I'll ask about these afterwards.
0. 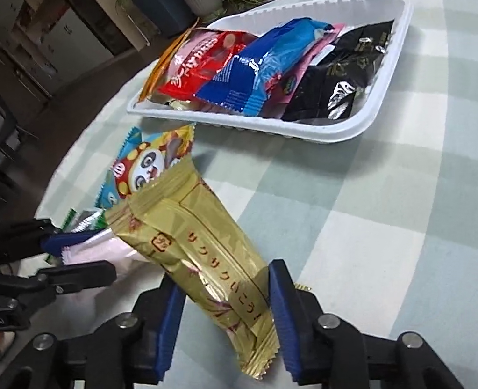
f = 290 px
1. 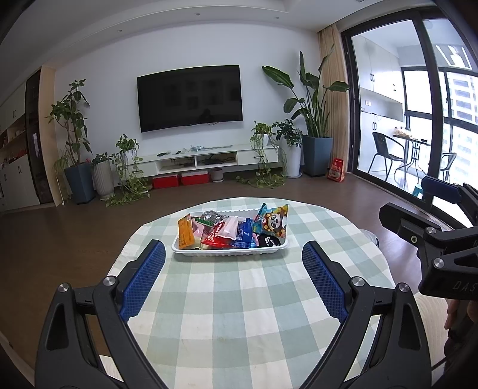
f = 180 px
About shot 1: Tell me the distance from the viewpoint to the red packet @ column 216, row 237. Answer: 46.6 centimeters
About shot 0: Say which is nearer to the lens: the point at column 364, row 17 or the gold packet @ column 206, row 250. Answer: the gold packet @ column 206, row 250
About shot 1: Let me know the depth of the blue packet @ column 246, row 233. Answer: 46.9 centimeters
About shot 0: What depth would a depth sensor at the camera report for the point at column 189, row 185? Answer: 10.8 centimeters
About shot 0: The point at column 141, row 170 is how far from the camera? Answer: 20.1 centimeters
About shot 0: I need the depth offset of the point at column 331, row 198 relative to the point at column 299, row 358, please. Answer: 8.4 centimeters
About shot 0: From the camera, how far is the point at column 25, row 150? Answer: 321.4 centimeters
